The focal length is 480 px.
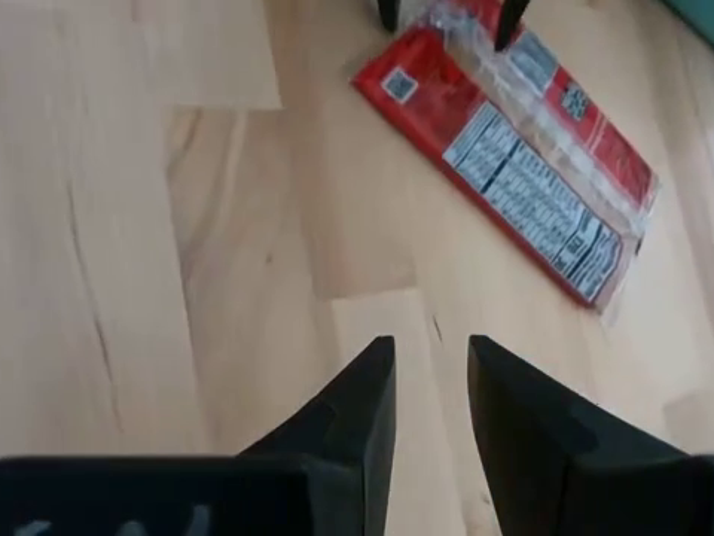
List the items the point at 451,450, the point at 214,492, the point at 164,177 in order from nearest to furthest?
the point at 214,492 → the point at 164,177 → the point at 451,450

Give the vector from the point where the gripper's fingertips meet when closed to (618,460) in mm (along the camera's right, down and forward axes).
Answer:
(12, 4, -54)

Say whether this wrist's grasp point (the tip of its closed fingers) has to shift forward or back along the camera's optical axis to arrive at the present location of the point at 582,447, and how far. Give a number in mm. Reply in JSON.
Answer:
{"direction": "back", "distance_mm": 50}

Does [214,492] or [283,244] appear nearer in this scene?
[214,492]

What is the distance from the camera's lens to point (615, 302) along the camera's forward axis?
0.834 feet

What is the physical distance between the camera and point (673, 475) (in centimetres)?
4.1

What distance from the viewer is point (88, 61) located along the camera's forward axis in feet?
0.565

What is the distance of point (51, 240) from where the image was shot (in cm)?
15.8

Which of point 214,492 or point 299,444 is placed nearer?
point 214,492

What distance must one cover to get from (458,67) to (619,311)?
0.156m

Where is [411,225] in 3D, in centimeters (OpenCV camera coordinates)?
(2.4, -1.9, 21.0)

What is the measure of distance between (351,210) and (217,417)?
0.305 ft

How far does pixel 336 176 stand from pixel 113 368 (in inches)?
4.20

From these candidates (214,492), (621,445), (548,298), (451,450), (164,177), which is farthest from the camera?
(548,298)

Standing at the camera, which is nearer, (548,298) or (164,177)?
(164,177)

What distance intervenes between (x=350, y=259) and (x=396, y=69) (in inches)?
3.69

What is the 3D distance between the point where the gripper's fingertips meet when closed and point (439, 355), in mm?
99

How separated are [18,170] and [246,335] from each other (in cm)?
8.8

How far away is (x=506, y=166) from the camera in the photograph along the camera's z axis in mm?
237

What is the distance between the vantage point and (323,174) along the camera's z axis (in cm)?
19.8

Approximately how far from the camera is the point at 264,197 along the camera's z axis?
0.186 m

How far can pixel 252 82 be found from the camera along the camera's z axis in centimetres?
19.4

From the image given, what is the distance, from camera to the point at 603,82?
11.26 inches

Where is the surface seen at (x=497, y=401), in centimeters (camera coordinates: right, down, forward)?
(2.5, 2.3, 8.3)

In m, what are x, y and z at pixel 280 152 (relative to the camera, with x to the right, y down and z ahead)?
(-0.030, -0.045, 0.193)

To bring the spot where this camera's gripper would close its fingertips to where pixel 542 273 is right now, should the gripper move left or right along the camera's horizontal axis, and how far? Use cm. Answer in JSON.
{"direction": "right", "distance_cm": 7.5}

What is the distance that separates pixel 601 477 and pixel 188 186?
0.161 metres
